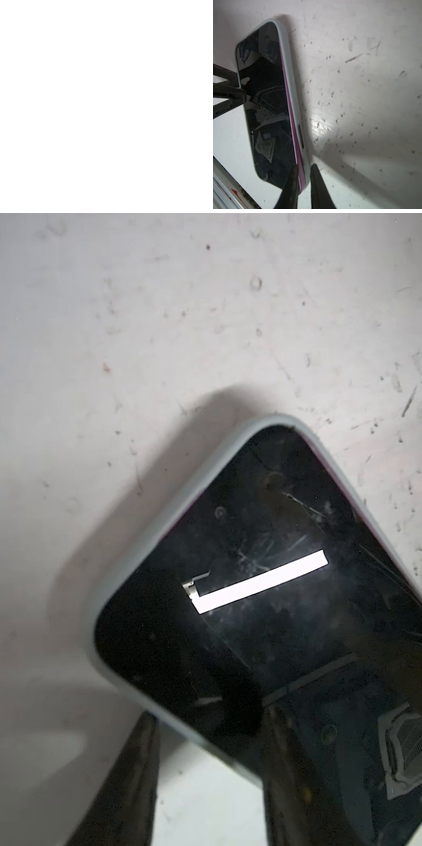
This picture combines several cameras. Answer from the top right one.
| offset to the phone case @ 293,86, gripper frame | 1 cm to the left / 5 cm up / 3 cm forward. |
